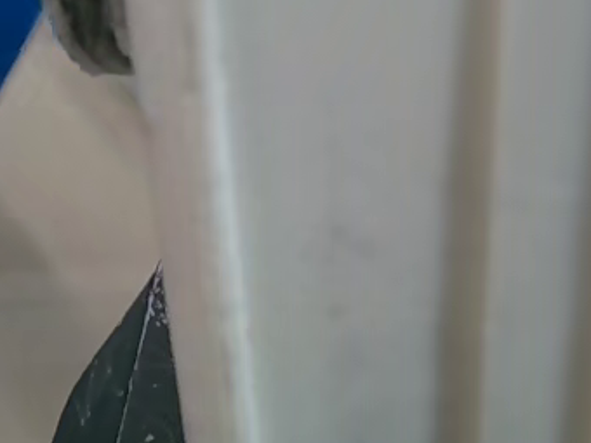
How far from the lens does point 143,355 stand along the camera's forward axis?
0.070 meters

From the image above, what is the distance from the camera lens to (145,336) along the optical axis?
7.2cm

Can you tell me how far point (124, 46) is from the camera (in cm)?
6.0

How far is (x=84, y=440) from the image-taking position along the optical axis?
64 mm
